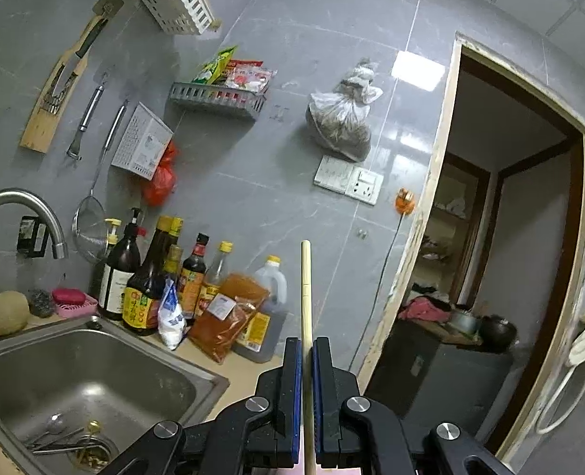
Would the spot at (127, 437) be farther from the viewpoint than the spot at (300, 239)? no
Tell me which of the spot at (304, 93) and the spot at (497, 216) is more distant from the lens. The spot at (497, 216) is further away.
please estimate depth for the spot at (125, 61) Around 49.5 centimetres.
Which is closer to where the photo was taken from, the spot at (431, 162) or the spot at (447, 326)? That's the spot at (431, 162).
